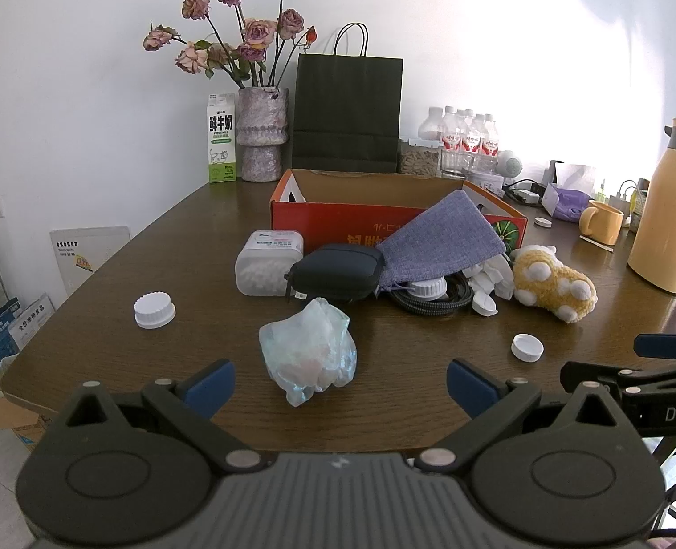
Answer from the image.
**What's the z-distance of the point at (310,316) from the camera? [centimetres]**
20.7 centimeters.

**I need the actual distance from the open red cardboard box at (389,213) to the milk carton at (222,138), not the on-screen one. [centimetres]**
58.8 centimeters.

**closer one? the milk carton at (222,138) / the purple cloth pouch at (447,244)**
The purple cloth pouch.

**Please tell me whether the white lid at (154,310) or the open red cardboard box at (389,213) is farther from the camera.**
The open red cardboard box.

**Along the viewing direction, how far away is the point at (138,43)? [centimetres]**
68.8 centimeters.

